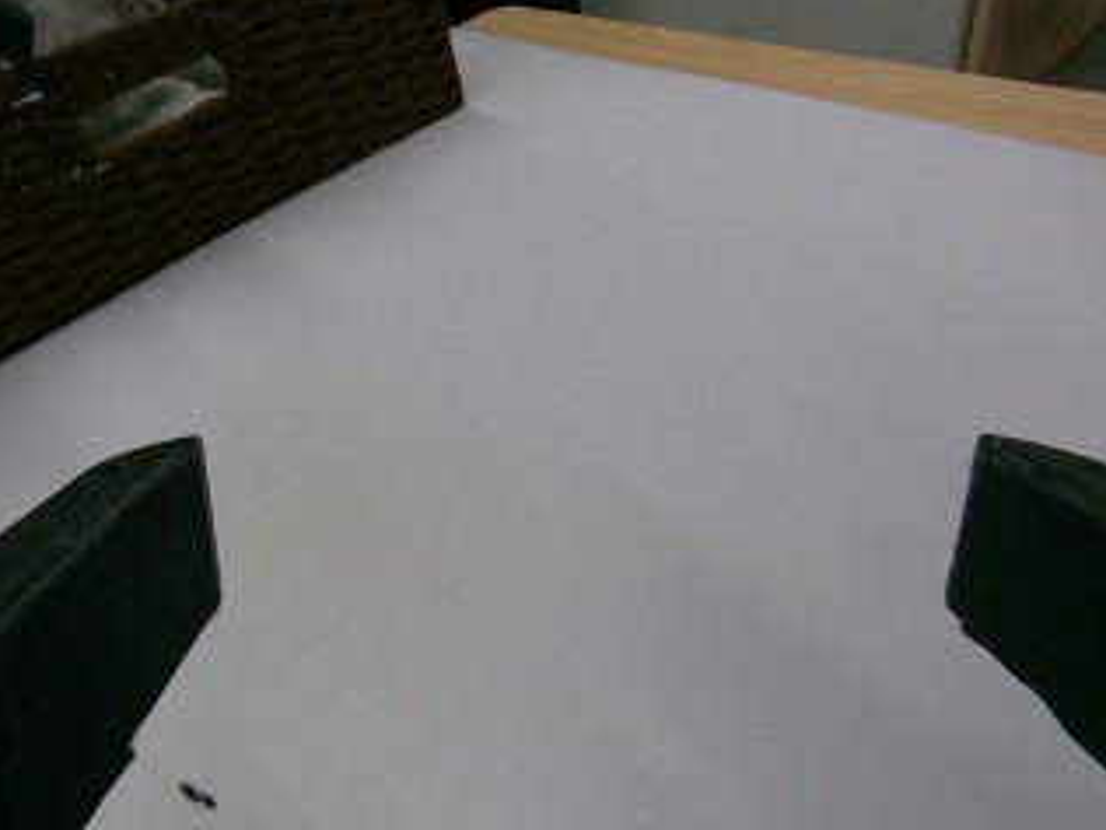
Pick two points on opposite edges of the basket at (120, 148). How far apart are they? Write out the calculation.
Actual size ≈ 11.7 cm
Edge pixels: (67, 47), (158, 267)
Apparent size = √((158 − 67)² + (267 − 47)²) = 238 px
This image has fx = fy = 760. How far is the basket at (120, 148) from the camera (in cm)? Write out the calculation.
Distance from the camera = focal length × actual size ÷ apparent size = 760 × 11.7 ÷ 238 = 37.4 cm
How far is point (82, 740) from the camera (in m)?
0.066
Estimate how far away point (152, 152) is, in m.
0.408
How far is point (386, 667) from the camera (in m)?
0.231
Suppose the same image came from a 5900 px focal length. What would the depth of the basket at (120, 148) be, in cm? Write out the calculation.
Distance from the camera = focal length × actual size ÷ apparent size = 5900 × 11.7 ÷ 238 = 290.0 cm
